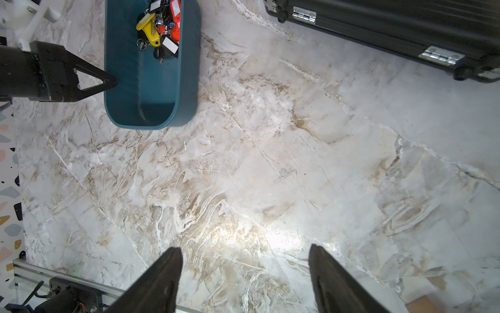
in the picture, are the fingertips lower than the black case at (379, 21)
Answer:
Yes.
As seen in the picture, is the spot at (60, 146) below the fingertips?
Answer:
No.
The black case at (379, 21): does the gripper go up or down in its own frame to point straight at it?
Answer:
Go up.
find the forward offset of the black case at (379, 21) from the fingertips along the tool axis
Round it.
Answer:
Roughly 7 inches ahead of the tips.
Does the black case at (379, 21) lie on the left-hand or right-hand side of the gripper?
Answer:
Right, I think.
